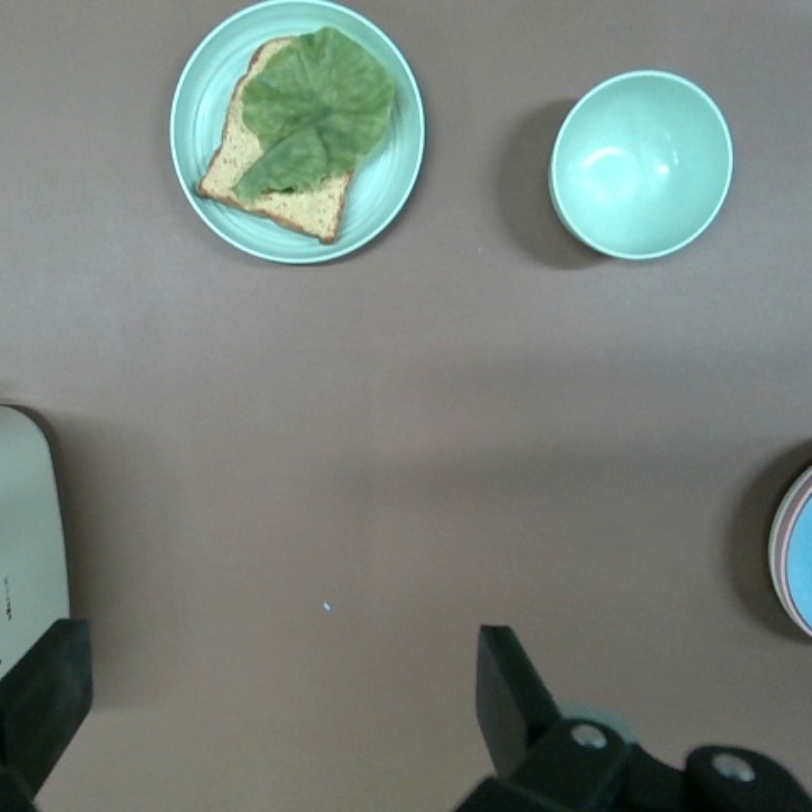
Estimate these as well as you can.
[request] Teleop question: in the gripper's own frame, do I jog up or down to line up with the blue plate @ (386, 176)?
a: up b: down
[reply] a: up
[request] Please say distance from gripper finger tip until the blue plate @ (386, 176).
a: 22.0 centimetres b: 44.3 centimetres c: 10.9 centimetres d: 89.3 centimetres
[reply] b: 44.3 centimetres
